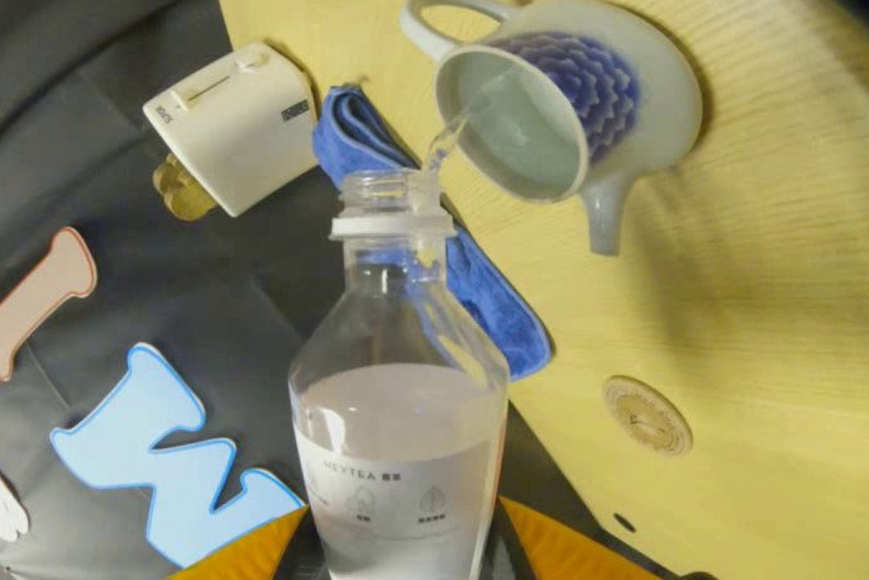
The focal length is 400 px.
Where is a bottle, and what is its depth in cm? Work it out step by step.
Pixel: (399, 374)
Endpoints: (292, 407), (506, 407)
Span in pixels = 506 - 292 = 214 px
Real span ≈ 5.2 cm
Distance = focal length * real span / span in pixels = 400 * 5.2 / 214 = 9.7 cm
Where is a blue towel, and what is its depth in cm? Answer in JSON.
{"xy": [354, 146], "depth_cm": 29.8}
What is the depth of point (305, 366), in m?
0.099
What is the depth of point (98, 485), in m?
0.507
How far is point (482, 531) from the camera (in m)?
0.109
